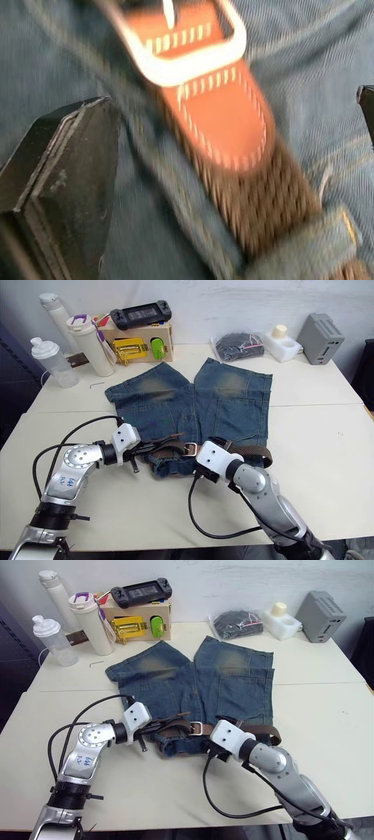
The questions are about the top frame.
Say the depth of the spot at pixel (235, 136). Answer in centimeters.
I'd estimate 11.4 centimeters.
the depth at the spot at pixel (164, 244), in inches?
The spot at pixel (164, 244) sits about 4.2 inches away.
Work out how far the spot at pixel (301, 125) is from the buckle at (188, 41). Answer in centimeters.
I get 6.1 centimeters.
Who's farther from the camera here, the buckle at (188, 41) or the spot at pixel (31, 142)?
The buckle at (188, 41) sits farther back.
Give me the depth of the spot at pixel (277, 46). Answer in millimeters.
It's roughly 155 millimeters from the lens.
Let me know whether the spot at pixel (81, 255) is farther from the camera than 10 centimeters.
no
